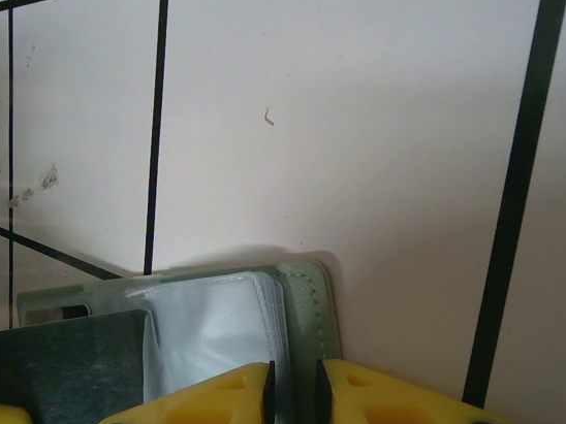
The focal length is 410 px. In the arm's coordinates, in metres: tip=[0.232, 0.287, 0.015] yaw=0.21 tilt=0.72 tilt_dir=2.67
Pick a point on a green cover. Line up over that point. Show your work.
Green cover: pixel (311, 290)
Going straight down, the gripper lands at: (306, 377)
Error right in the image: about 0.001 m
Error up in the image: about 0.021 m
Image right, in the arm's axes = (cos(yaw), sin(yaw)) = (cos(0.21), sin(0.21)) = (0.978, 0.208)
Image up, in the arm's axes = (-sin(yaw), cos(yaw)) = (-0.208, 0.978)
Move = error right * image right + error up * image up = 0.001 * (0.978, 0.208) + 0.021 * (-0.208, 0.978) = (-0.003, 0.021) m
Goal = tip + move = (0.232, 0.287) + (-0.003, 0.021) = (0.229, 0.308) m
Length of the move = sqrt((-0.003)^2 + 0.021^2) = 0.021 m
Lined up already (within 0.02 m)? 0.021 >= 0.02, so no
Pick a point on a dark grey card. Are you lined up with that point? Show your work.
Dark grey card: pixel (68, 367)
Going straight down, the gripper lands at: (306, 377)
Error right in the image: about -0.072 m
Error up in the image: about -0.005 m (measured parallel to the ground, though from here the point appears above the landing spot)
Image right, in the arm's axes = (cos(yaw), sin(yaw)) = (cos(0.21), sin(0.21)) = (0.978, 0.208)
Image up, in the arm's axes = (-sin(yaw), cos(yaw)) = (-0.208, 0.978)
Move = error right * image right + error up * image up = -0.072 * (0.978, 0.208) + (-0.005) * (-0.208, 0.978) = (-0.069, -0.020) m
Goal = tip + move = (0.232, 0.287) + (-0.069, -0.020) = (0.163, 0.267) m
Length of the move = sqrt((-0.069)^2 + (-0.020)^2) = 0.072 m
Lined up (within 0.02 m)? 0.072 >= 0.02, so no
